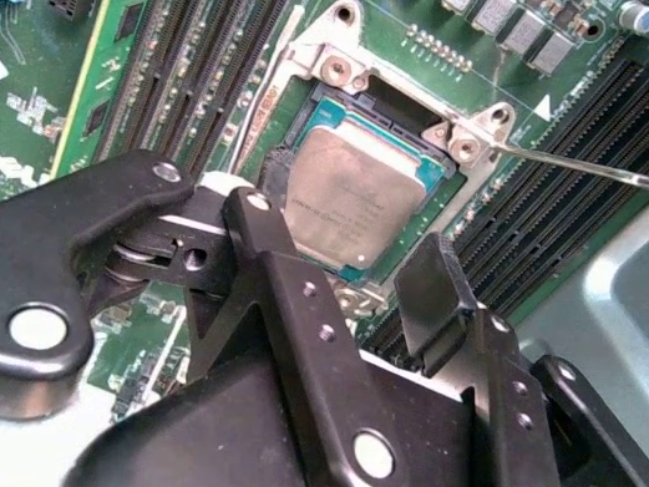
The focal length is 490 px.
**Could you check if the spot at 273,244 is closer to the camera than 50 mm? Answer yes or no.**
no

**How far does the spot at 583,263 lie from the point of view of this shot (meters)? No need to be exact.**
roughly 0.18 m

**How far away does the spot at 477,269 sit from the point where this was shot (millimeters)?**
roughly 179 mm

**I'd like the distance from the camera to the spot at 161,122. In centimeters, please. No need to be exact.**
roughly 15 cm

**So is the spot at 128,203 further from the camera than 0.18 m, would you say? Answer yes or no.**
no

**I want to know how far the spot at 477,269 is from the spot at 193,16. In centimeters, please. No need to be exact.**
roughly 12 cm

